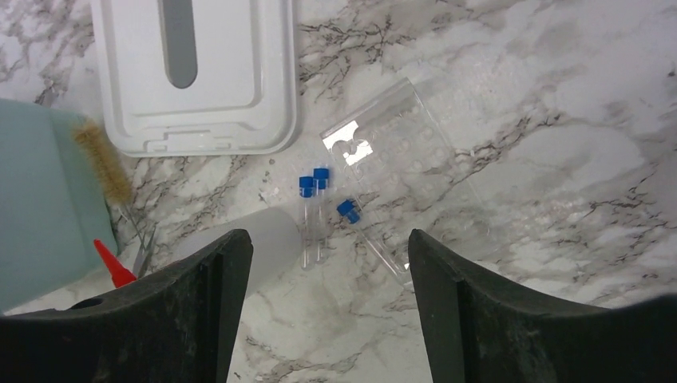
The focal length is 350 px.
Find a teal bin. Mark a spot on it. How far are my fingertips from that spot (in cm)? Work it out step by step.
Where the fingertips would meet: pixel (328, 237), depth ~ 14.9 cm
Teal bin: pixel (55, 217), depth ~ 32.2 cm
Forward = object depth - fingertip depth = 32.2 - 14.9 = 17.3 cm
Right of the fingertips ~ -26.3 cm
Down from the fingertips ~ 0.4 cm
Distance = sqrt(forward**2 + right**2 + down**2) = sqrt(17.3**2 + (-26.3)**2 + 0.4**2) = 31.5 cm
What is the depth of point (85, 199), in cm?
35.5
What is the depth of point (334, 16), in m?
0.277
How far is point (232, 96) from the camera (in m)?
0.299
